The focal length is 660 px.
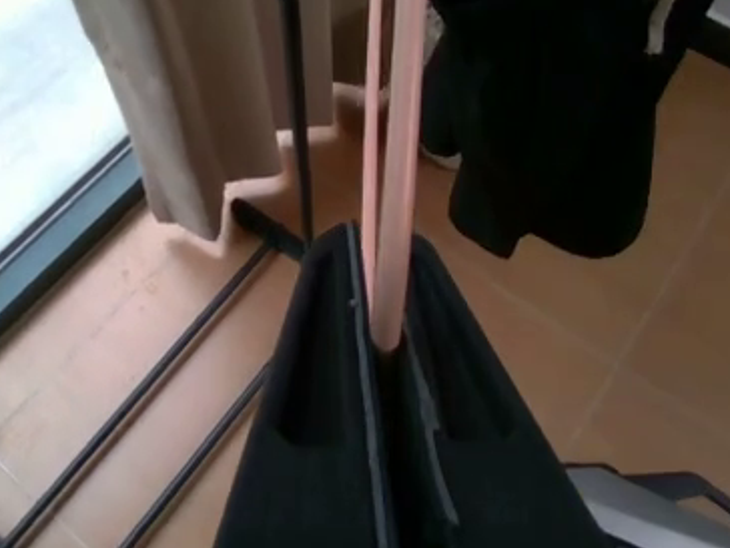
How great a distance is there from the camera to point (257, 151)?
1.237m

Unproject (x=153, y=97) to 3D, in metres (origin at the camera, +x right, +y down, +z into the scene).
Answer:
(-0.302, -0.252, 0.912)

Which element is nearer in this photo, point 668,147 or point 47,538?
point 47,538

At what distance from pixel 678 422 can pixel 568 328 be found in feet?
0.808

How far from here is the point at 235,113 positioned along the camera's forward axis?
1118mm

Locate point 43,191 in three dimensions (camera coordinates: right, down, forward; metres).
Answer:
(-0.619, -0.159, 1.217)

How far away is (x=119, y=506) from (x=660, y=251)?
1.129 m

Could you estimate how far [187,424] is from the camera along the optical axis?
1.145m

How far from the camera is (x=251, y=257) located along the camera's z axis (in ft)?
4.280

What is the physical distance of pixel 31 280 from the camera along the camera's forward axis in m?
1.212

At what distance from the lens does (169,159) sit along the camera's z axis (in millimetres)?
1048

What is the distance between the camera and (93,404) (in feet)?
3.792

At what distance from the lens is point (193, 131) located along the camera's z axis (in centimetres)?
107.1

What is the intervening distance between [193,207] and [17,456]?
53.9cm

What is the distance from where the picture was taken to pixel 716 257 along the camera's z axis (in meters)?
1.347

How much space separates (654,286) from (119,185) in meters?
1.089

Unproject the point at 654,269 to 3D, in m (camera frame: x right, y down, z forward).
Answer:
(0.571, -0.009, 1.328)

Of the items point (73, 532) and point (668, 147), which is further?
point (668, 147)

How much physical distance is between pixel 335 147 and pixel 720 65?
943mm

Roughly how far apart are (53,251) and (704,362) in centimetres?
125.4
